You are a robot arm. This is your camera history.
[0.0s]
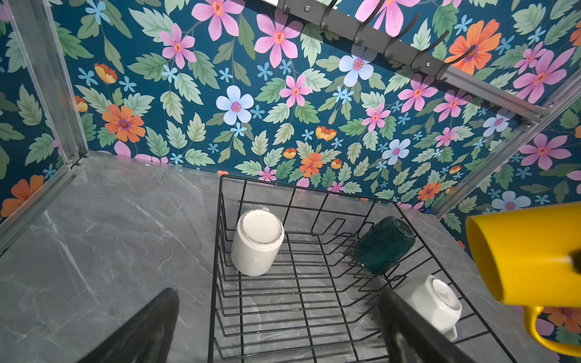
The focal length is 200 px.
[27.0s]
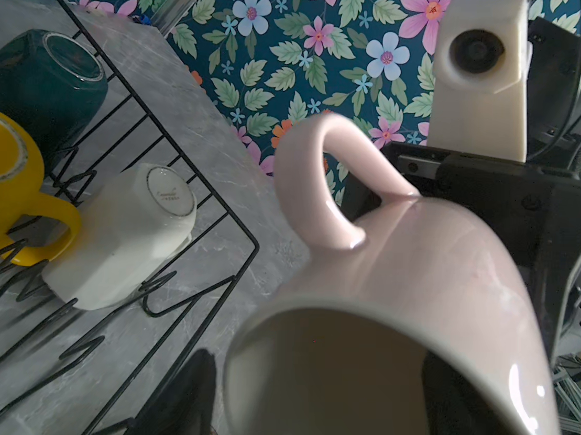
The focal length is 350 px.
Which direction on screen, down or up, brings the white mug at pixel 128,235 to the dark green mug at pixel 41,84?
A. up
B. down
A
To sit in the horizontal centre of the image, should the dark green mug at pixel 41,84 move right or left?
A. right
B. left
A
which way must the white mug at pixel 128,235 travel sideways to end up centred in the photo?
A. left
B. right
B
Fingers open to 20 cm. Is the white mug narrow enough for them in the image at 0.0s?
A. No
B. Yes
B
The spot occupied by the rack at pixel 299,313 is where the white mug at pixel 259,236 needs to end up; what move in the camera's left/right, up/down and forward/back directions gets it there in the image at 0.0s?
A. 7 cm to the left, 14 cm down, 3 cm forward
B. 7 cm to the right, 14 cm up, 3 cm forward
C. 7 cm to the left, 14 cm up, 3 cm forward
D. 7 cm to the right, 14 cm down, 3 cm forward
D
